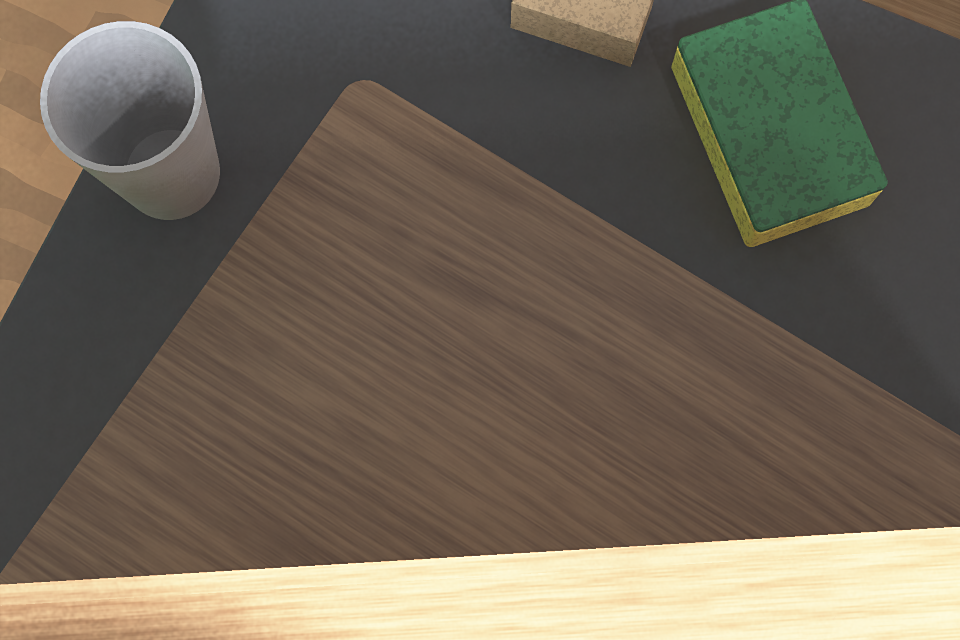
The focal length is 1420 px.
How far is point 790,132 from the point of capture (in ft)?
2.28

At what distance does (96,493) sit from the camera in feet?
2.26

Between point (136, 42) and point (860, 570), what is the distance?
47.1cm

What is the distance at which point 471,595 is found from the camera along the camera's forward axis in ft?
0.90

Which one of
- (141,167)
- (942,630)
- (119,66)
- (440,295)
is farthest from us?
(440,295)

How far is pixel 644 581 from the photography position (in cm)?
27.4

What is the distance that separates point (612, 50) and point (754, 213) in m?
0.12

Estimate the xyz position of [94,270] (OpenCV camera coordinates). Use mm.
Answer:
(-194, -25, 715)

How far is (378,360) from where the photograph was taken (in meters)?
0.70

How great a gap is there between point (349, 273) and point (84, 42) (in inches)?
6.64

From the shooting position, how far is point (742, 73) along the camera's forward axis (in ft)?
2.31

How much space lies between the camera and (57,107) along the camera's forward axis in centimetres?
63.8

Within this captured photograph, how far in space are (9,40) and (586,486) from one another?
46.57 inches

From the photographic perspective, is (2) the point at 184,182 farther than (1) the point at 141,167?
Yes

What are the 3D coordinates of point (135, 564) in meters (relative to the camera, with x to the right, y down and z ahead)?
(-0.165, 0.117, 0.680)

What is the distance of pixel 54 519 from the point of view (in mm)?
685

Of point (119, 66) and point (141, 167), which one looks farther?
point (119, 66)
